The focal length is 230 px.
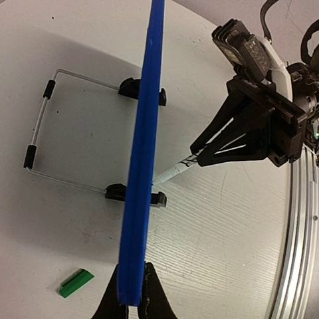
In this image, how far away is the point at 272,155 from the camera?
221 mm

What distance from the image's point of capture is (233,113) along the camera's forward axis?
22.4 centimetres

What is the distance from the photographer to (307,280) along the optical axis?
0.329 m

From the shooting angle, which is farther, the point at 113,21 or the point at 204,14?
the point at 204,14

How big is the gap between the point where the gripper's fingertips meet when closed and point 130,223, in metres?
0.055

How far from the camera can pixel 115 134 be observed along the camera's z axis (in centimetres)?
29.7

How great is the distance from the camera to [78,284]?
0.207 metres

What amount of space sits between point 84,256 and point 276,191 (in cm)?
34.7

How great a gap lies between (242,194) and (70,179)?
0.858 feet

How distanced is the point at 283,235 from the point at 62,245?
1.187ft

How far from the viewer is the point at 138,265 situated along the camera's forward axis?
0.053 meters

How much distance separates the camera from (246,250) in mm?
314

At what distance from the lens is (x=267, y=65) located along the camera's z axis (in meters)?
0.166

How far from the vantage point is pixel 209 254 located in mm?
287

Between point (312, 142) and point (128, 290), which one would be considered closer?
point (128, 290)

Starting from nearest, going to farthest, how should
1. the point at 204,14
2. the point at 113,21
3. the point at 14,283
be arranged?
the point at 14,283, the point at 113,21, the point at 204,14

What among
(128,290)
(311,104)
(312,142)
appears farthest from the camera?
(312,142)

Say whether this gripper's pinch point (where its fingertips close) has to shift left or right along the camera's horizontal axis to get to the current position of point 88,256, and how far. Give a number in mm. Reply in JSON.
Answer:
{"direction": "left", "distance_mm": 68}

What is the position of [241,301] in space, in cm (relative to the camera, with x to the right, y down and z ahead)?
(12.7, 21.1, 27.8)

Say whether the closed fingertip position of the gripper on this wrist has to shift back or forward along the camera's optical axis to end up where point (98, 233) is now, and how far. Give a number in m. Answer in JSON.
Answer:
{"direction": "forward", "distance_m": 0.148}

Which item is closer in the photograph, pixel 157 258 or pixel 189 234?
pixel 157 258

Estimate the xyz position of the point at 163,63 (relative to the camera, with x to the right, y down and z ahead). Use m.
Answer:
(0.009, -0.175, 0.390)

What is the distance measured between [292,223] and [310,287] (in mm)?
140

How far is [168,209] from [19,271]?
19.7 centimetres

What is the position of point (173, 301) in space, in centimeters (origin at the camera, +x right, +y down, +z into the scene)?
(2.2, 17.6, 24.5)

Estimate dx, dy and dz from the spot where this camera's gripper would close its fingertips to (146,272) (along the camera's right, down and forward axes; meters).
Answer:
(0.005, -0.006, -0.014)

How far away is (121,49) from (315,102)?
31.5cm
